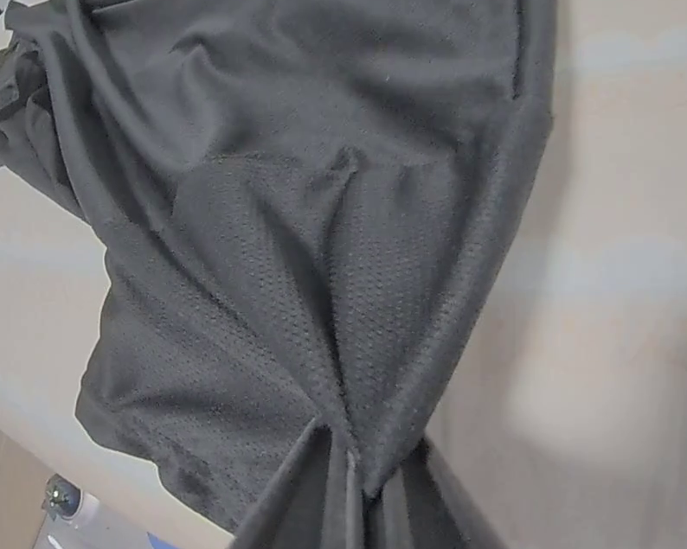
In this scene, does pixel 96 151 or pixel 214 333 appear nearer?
pixel 214 333

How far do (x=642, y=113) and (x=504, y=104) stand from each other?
0.149 ft

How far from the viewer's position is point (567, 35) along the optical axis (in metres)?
0.13

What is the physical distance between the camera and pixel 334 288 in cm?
10.8

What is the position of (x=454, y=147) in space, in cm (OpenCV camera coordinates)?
(3.2, -3.5, 12.1)

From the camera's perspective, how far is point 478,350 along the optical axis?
0.12 metres

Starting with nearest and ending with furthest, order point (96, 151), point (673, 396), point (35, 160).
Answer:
point (673, 396) → point (96, 151) → point (35, 160)

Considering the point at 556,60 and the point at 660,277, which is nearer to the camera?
the point at 660,277

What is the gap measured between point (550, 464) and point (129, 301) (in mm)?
134

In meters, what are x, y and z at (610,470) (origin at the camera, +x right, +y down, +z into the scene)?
(0.062, 0.049, 0.095)

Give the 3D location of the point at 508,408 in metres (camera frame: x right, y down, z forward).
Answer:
(0.041, 0.035, 0.110)

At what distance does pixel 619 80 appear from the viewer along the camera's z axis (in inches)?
4.73

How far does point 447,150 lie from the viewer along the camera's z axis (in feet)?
0.40

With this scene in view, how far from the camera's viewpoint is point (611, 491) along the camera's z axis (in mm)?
93

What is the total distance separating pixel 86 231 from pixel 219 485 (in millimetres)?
155

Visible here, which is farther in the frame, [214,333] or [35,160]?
[35,160]

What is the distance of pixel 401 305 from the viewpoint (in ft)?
0.34

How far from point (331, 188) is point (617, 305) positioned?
83 mm

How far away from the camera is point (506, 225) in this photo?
0.10 metres

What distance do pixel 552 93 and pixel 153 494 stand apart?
19.0cm

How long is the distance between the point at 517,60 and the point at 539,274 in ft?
0.21

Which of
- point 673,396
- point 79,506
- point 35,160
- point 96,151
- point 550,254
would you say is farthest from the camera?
point 79,506

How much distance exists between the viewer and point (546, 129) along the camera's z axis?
11.4cm
